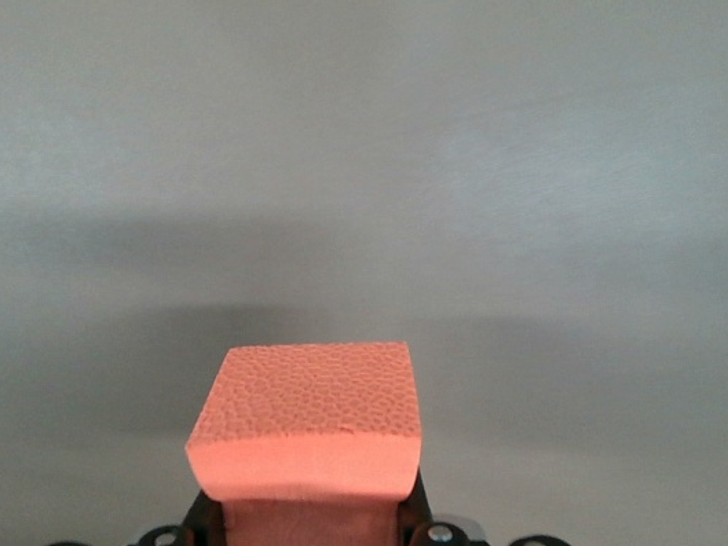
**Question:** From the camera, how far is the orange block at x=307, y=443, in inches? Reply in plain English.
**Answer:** From the lens, the orange block at x=307, y=443 is about 4.9 inches away.

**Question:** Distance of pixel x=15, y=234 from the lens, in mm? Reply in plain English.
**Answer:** Pixel x=15, y=234 appears at a camera distance of 288 millimeters.

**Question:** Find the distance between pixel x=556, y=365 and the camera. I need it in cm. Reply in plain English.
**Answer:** Relative to the camera, pixel x=556, y=365 sits at a depth of 29.9 centimeters.

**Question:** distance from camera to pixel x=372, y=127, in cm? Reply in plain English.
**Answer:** From the lens, pixel x=372, y=127 is about 28.7 centimeters away.

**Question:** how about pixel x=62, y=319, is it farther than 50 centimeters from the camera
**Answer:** No

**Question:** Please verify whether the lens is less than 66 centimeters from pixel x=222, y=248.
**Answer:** Yes

